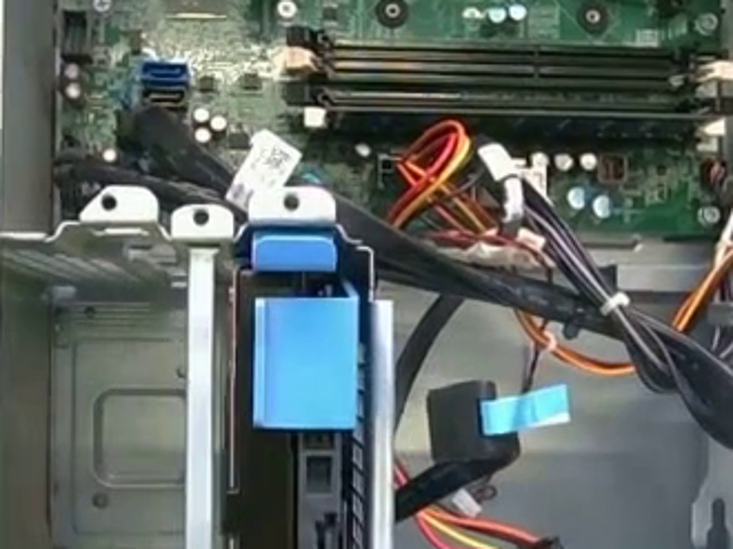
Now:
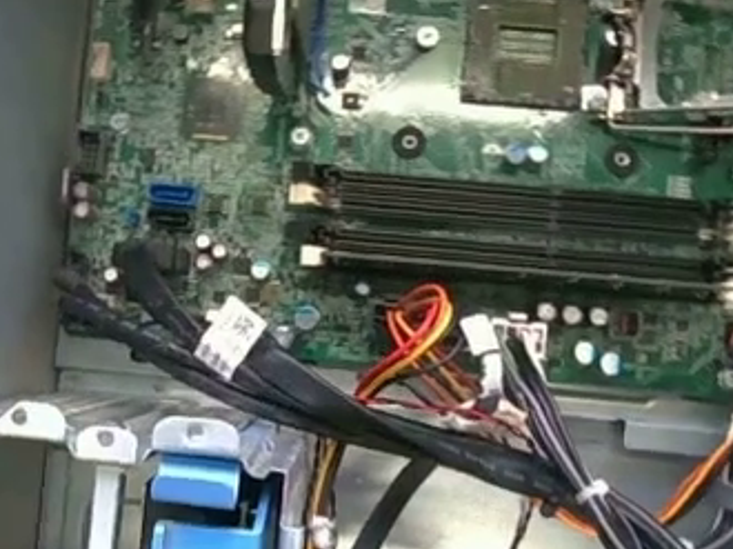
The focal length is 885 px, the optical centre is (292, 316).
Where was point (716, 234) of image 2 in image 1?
[688, 77]
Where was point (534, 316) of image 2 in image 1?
[530, 163]
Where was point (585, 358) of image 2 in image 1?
[578, 203]
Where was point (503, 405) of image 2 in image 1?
[522, 232]
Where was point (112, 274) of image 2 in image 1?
[110, 155]
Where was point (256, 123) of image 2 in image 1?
out of view
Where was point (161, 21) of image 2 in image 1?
out of view
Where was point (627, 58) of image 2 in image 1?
out of view
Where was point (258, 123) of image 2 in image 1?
out of view
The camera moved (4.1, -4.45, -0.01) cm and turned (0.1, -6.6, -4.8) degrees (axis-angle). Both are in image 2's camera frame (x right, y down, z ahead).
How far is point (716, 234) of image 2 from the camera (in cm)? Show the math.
In image 1: (688, 77)
Lens distortion: small
With the camera's turn undone = (688, 77) rotated by (-0.1, 6.6, 4.8) degrees = (838, 104)
Disparity in y = 104 - 234 = -130 px
Pixels from centre = 104 - 316 = -212 px
Depth = (focal length * move down - pixels from centre * move ahead) / disparity = (885 * (-4.45) - (-212) * (-0.01)) / (-130) = (-3938.25 - 2.12) / (-130) = -3940.37 / (-130) = 30.3 cm
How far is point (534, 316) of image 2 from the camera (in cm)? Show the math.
In image 1: (530, 163)
Lens distortion: small
With the camera's turn undone = (530, 163) rotated by (-0.1, 6.6, 4.8) degrees = (656, 184)
Disparity in y = 184 - 316 = -132 px
Pixels from centre = 184 - 316 = -132 px
Depth = (focal length * move down - pixels from centre * move ahead) / disparity = (885 * (-4.45) - (-132) * (-0.01)) / (-132) = (-3938.25 - 1.32) / (-132) = -3939.57 / (-132) = 29.8 cm
